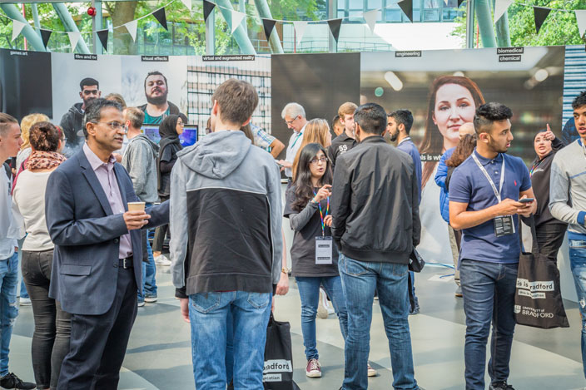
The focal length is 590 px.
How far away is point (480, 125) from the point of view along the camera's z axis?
337 cm

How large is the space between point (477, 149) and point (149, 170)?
143 inches

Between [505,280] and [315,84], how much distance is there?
17.9 feet

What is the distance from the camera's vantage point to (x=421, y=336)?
495 centimetres

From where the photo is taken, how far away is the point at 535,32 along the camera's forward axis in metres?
7.71

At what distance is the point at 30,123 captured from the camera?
17.6 feet

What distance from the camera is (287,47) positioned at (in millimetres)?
8875

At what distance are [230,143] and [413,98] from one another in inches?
233

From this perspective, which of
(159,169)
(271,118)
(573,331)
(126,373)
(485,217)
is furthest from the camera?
(271,118)

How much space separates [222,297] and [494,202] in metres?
1.71

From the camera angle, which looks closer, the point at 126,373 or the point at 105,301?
the point at 105,301

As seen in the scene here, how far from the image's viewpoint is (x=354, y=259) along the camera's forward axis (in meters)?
3.28

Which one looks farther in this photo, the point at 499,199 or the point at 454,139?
the point at 454,139

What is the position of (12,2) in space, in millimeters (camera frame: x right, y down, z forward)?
(-4642, -3191, 9695)

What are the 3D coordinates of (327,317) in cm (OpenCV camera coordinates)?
(32, 115, 551)

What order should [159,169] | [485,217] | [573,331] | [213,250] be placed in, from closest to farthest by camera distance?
[213,250], [485,217], [573,331], [159,169]

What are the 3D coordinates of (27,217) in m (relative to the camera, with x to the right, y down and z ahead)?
(-1.65, 0.14, 3.65)

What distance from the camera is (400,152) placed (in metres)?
3.31

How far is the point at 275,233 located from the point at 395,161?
0.99 meters

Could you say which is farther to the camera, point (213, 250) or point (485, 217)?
point (485, 217)

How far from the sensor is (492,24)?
809 centimetres

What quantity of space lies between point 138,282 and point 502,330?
6.92 ft

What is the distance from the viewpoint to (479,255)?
3.30 metres
